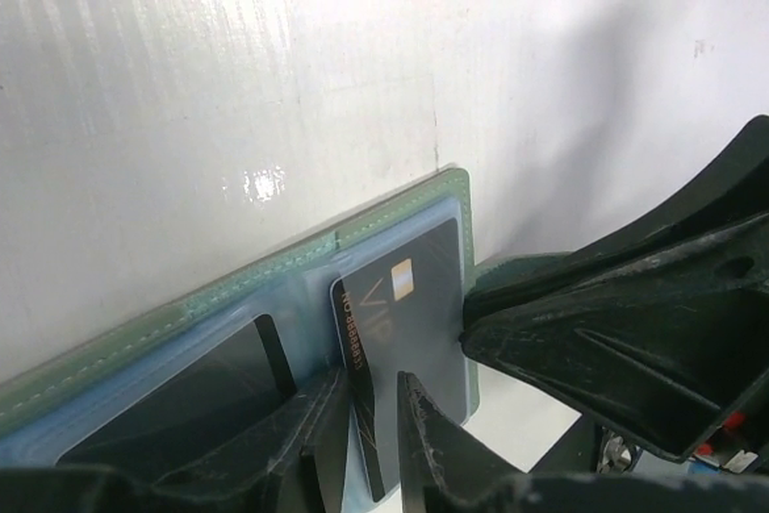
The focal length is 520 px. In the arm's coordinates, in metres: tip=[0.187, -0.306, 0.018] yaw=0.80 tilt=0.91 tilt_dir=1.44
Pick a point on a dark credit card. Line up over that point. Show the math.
Dark credit card: at (413, 309)
Spot straight below the gripper: (357, 370)
Error right in the image ≈ 0.024 m
Error up in the image ≈ 0.012 m
Image right, in the arm's axes = (cos(yaw), sin(yaw)) = (cos(0.80), sin(0.80)) = (0.697, 0.717)
Image up, in the arm's axes = (-sin(yaw), cos(yaw)) = (-0.717, 0.697)
Move = error right · image right + error up · image up = 0.024 · (0.697, 0.717) + 0.012 · (-0.717, 0.697) = (0.008, 0.026) m
Goal = tip + move = (0.187, -0.306) + (0.008, 0.026) = (0.195, -0.280) m
Length of the move = √(0.008² + 0.026²) = 0.027 m
Lined up before the move (within 0.02 m)? 0.027 ≥ 0.02, so no
